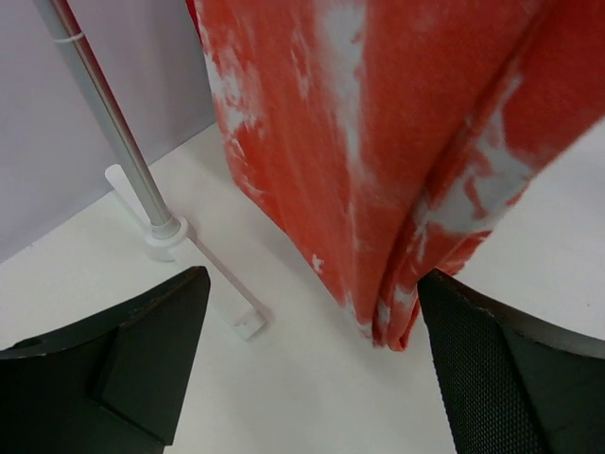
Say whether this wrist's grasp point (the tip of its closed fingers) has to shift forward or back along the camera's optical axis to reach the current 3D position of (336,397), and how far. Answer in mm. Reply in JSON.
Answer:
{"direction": "forward", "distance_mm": 176}

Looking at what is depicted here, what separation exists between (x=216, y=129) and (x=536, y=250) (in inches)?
19.36

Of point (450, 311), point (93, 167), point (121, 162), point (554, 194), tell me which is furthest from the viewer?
point (93, 167)

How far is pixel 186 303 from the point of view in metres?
0.126

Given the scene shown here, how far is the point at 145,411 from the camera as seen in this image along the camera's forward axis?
0.097 meters

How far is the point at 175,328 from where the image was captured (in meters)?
0.116

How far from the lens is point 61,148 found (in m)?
0.508

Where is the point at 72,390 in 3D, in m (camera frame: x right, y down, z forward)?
(-0.044, 0.030, 0.069)

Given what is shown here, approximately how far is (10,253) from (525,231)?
2.180ft

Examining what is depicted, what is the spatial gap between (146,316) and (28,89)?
0.504 metres

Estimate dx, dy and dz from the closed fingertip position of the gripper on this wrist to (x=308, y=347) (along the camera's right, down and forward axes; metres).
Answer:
(0.000, 0.097, 0.209)

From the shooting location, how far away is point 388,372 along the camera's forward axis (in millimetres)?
332

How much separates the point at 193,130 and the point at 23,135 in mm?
238

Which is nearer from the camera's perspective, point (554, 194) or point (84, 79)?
point (84, 79)

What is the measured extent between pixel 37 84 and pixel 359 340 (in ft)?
1.615

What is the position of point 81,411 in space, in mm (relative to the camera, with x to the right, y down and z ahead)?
(-44, 36, 71)

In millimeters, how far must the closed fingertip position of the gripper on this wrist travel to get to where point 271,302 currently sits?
257

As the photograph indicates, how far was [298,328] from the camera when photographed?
37.2cm

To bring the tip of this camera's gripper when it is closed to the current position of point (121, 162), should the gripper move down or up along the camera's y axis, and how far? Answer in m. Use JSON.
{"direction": "up", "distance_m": 0.085}

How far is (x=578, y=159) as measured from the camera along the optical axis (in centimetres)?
44.9

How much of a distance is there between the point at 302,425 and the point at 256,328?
0.310 ft

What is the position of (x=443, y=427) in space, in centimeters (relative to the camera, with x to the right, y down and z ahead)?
(11.1, 16.3, 29.7)

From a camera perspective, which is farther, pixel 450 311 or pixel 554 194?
pixel 554 194

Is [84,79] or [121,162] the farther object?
[121,162]

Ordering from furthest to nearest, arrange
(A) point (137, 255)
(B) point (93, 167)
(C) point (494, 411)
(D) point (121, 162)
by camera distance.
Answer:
(B) point (93, 167)
(A) point (137, 255)
(D) point (121, 162)
(C) point (494, 411)

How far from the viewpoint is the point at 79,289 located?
0.451 metres

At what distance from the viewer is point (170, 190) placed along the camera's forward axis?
1.764 feet
